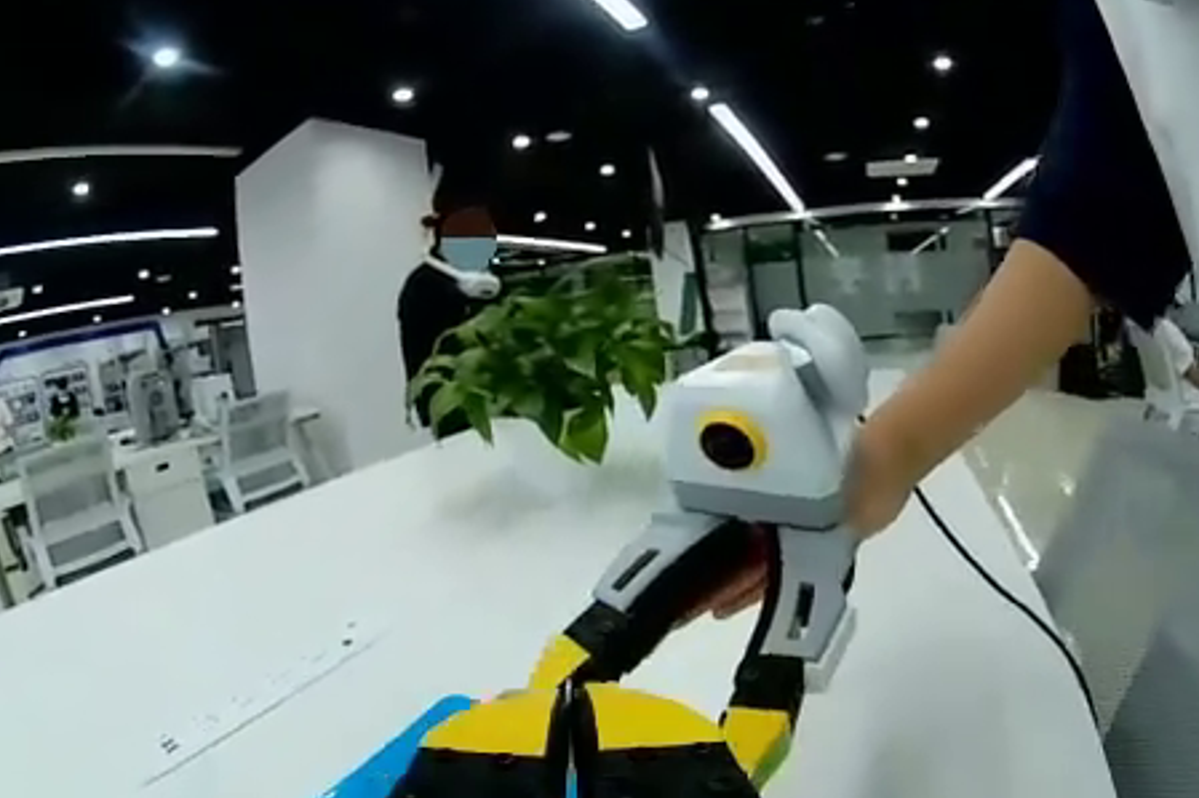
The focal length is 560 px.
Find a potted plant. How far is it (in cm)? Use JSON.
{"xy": [556, 358], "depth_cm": 74.2}
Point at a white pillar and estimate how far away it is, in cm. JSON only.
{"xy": [329, 302], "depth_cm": 302.8}
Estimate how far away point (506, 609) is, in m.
0.51
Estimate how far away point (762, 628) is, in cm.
19.3
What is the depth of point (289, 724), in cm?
34.5
